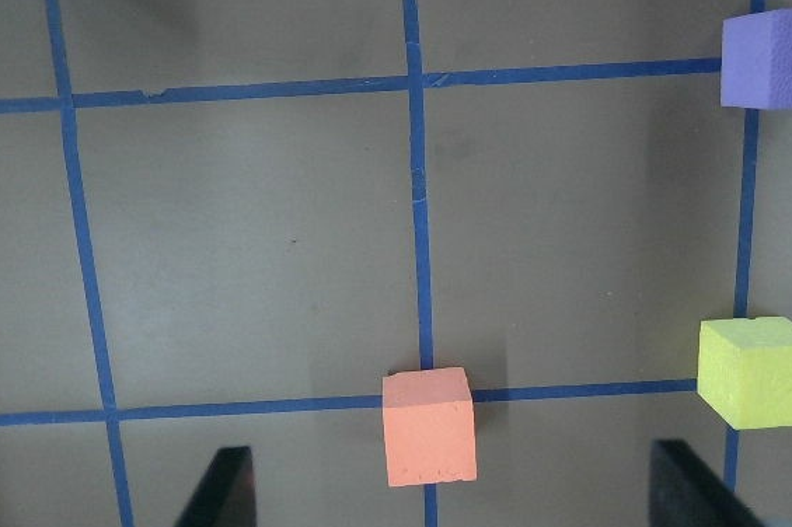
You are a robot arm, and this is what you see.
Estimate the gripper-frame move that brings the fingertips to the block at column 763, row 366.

right by 225 mm; down by 65 mm; forward by 261 mm

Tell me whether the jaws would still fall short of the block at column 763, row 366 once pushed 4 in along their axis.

yep

